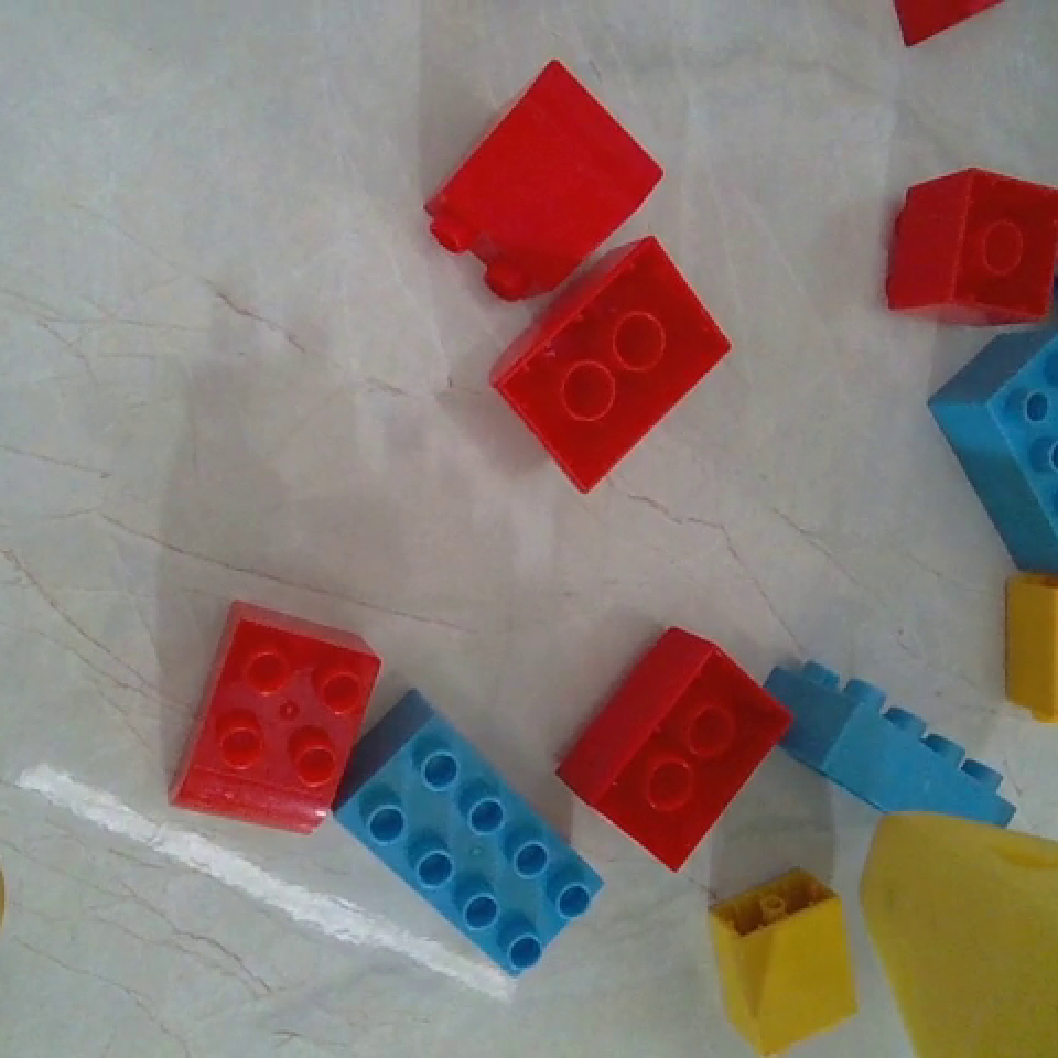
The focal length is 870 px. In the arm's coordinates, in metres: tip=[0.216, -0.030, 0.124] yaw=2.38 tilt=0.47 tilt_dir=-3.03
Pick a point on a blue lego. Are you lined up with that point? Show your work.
Blue lego: at (470, 834)
Spot straight below the gripper: (295, 664)
Gap right in the image ~ 0.039 m
Gap up in the image ~ -0.044 m
Image right, in the arm's axes = (cos(yaw), sin(yaw)) = (cos(2.38), sin(2.38)) = (-0.724, 0.690)
Image up, in the arm's axes = (-sin(yaw), cos(yaw)) = (-0.690, -0.724)
Move = gap right * image right + gap up * image up = 0.039 * (-0.724, 0.690) + (-0.044) * (-0.690, -0.724) = (0.002, 0.059) m
Goal = tip + move = (0.216, -0.030) + (0.002, 0.059) = (0.218, 0.029) m
Distance to move = sqrt(0.002**2 + 0.059**2) = 0.059 m
Lined up (within 0.02 m)? 0.059 >= 0.02, so no
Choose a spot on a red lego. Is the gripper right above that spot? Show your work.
Red lego: at (276, 717)
Spot straight below the gripper: (295, 664)
Gap right in the image ~ -0.004 m
Gap up in the image ~ -0.012 m
Image right, in the arm's axes = (cos(yaw), sin(yaw)) = (cos(2.38), sin(2.38)) = (-0.724, 0.690)
Image up, in the arm's axes = (-sin(yaw), cos(yaw)) = (-0.690, -0.724)
Move = gap right * image right + gap up * image up = -0.004 * (-0.724, 0.690) + (-0.012) * (-0.690, -0.724) = (0.011, 0.006) m
Goal = tip + move = (0.216, -0.030) + (0.011, 0.006) = (0.227, -0.024) m
Distance to move = sqrt(0.011**2 + 0.006**2) = 0.013 m
Lined up (within 0.02 m)? 0.013 < 0.02, so yes
